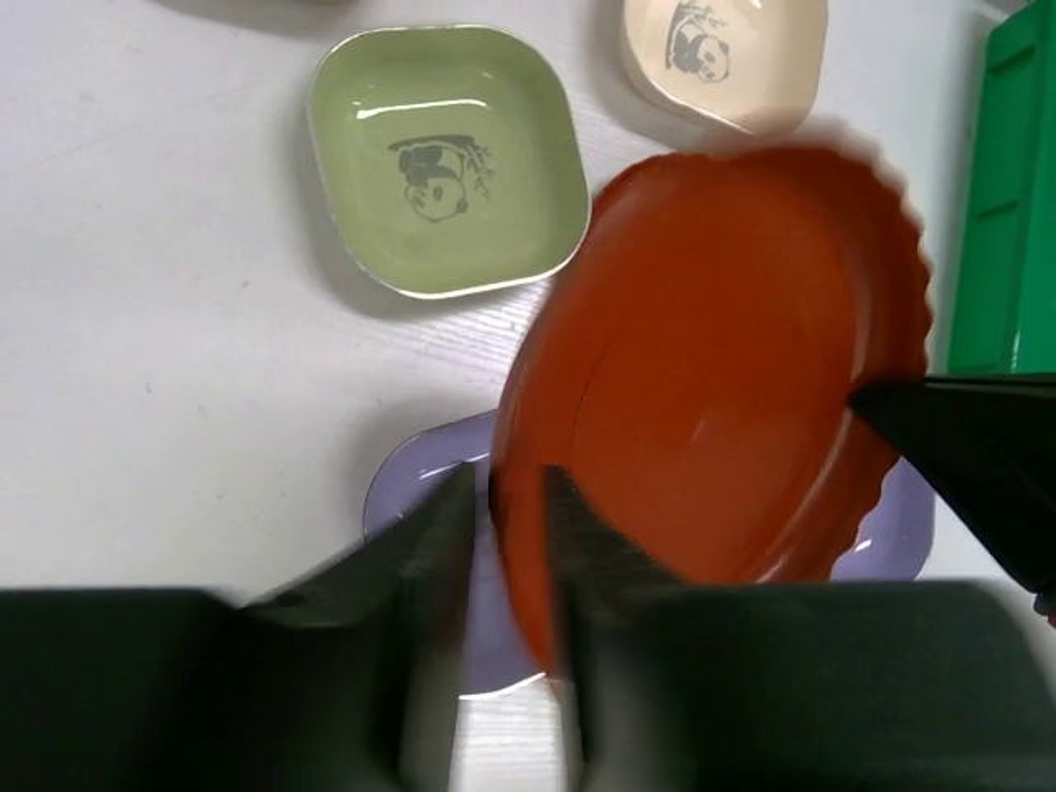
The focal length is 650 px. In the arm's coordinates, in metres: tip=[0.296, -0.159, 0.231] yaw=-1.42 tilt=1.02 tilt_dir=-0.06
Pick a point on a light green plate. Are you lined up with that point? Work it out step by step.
Light green plate: pixel (446, 157)
Going straight down, the gripper lands at: (507, 475)
Offset right in the picture ≈ 0.025 m (measured parallel to the ground, though from here the point appears left of the landing spot)
Offset up in the picture ≈ 0.179 m
Picture right, in the arm's axes = (cos(yaw), sin(yaw)) = (cos(-1.42), sin(-1.42)) = (0.150, -0.989)
Picture up, in the arm's axes = (-sin(yaw), cos(yaw)) = (0.989, 0.150)
Move = offset right × picture right + offset up × picture up = 0.025 × (0.150, -0.989) + 0.179 × (0.989, 0.150) = (0.181, 0.002) m
Target = tip + move = (0.296, -0.159) + (0.181, 0.002) = (0.477, -0.157) m
Length of the move = √(0.181² + 0.002²) = 0.181 m
Lined up (within 0.02 m)? 0.181 ≥ 0.02, so no
